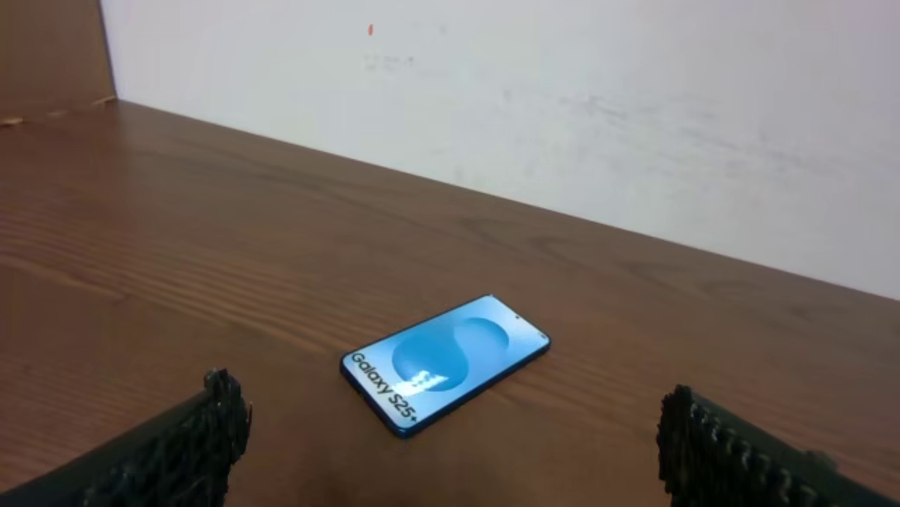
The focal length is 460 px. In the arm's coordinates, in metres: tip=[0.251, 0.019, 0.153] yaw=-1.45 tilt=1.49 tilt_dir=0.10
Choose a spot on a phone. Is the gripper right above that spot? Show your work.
Phone: at (426, 368)
Spot straight below the gripper: below the picture
Gap right in the picture ≈ 0.015 m
Gap up in the picture ≈ 0.169 m
Picture right, in the arm's axes = (cos(yaw), sin(yaw)) = (cos(-1.45), sin(-1.45)) = (0.121, -0.993)
Picture up, in the arm's axes = (-sin(yaw), cos(yaw)) = (0.993, 0.121)
Move = gap right × picture right + gap up × picture up = 0.015 × (0.121, -0.993) + 0.169 × (0.993, 0.121) = (0.170, 0.006) m
Goal = tip + move = (0.251, 0.019) + (0.170, 0.006) = (0.421, 0.025) m
Distance to move = √(0.170² + 0.006²) = 0.170 m
Lined up (within 0.02 m)? 0.170 ≥ 0.02, so no
